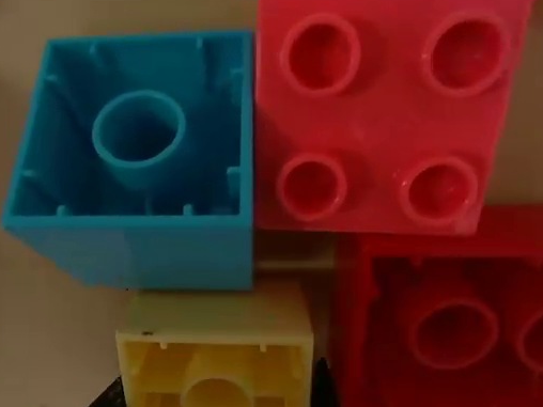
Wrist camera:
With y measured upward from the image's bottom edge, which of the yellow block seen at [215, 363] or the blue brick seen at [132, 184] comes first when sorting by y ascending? The yellow block.
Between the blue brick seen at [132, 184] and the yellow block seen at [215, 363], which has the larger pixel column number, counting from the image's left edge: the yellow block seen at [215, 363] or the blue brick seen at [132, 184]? The yellow block.
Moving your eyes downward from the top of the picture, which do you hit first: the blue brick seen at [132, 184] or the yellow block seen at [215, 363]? The blue brick.
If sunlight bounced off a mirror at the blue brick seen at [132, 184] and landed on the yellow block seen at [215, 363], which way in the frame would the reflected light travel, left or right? Right.
